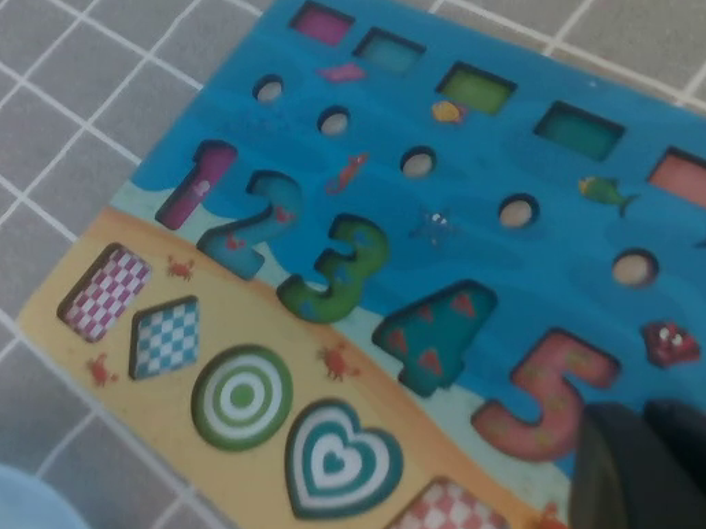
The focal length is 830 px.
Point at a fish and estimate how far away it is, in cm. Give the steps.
Location: (602, 191)
Endpoints: (583, 179), (629, 204)
Size in the image = √((629 - 583)² + (204 - 179)²) = 52 px
Actual size ≈ 1.6 cm
Depth = focal length × actual size / size in the image = 830 × 1.6 / 52 = 25.5 cm
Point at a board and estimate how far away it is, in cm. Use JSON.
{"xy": [413, 240], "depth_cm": 26.8}
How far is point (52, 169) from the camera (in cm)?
33.8
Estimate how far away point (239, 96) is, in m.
0.319
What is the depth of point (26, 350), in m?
0.304
